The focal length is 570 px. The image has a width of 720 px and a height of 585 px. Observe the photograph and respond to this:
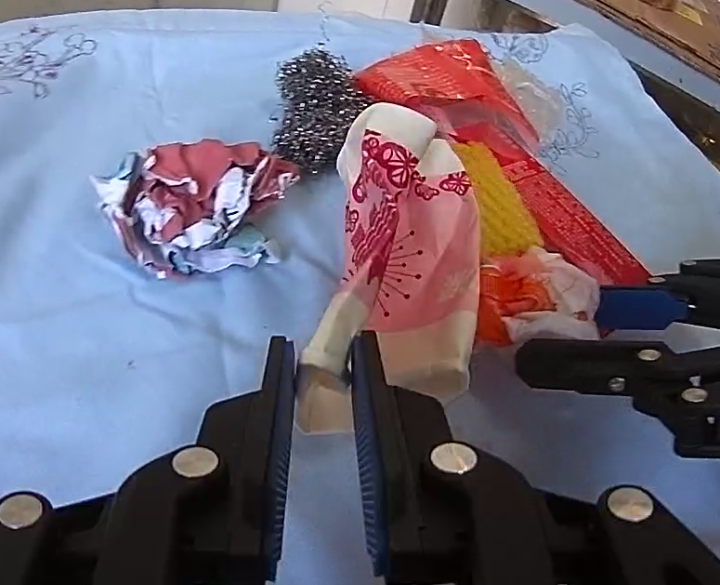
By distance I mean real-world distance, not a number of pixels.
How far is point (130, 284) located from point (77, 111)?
0.393ft

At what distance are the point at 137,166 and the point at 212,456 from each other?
0.16 metres

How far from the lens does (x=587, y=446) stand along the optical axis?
0.725 ft

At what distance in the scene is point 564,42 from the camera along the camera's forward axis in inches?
16.56

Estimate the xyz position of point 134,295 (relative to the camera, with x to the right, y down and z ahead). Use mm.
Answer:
(-89, 3, 216)

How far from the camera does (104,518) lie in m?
0.07

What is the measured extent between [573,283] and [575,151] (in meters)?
0.18

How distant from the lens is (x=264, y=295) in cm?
23.3

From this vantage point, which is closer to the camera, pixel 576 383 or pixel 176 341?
pixel 576 383

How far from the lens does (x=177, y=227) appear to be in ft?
0.67

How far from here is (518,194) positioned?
0.27 meters

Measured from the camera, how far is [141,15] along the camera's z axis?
322mm

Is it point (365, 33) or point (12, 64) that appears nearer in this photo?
point (12, 64)

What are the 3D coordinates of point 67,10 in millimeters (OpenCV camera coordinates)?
(-414, -387, 660)

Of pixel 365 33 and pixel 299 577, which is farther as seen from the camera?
pixel 365 33

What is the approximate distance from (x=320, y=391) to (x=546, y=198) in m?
0.20

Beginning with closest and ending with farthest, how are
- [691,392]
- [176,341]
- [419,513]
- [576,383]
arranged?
[419,513], [691,392], [576,383], [176,341]

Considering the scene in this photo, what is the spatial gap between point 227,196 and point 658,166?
0.32 m

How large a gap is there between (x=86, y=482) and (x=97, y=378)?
0.04 metres

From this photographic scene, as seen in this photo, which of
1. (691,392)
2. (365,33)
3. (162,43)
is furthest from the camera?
(365,33)

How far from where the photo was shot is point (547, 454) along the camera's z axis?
21.6 cm

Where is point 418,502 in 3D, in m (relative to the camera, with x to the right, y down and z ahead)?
(0.009, 0.031, 0.079)

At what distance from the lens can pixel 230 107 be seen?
0.30m
